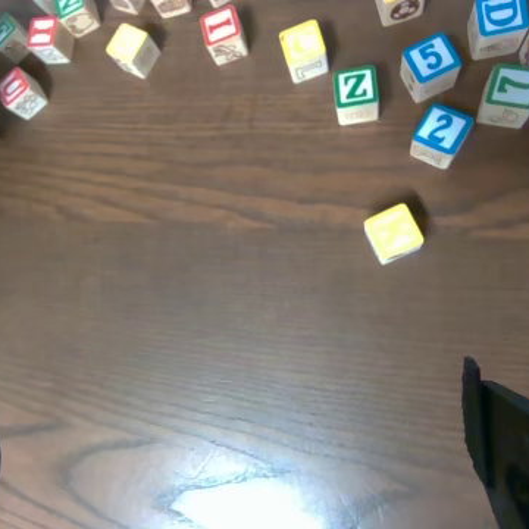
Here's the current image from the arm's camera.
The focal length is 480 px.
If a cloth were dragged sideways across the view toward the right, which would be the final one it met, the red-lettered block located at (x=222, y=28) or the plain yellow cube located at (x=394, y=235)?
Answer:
The plain yellow cube.
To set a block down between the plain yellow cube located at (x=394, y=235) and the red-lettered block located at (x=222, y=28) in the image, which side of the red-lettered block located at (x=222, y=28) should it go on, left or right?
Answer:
Right.
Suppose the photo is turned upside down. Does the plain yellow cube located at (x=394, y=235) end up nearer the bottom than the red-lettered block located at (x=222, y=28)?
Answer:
No.
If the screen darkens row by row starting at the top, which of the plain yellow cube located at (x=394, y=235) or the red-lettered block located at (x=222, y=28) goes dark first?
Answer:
The red-lettered block.
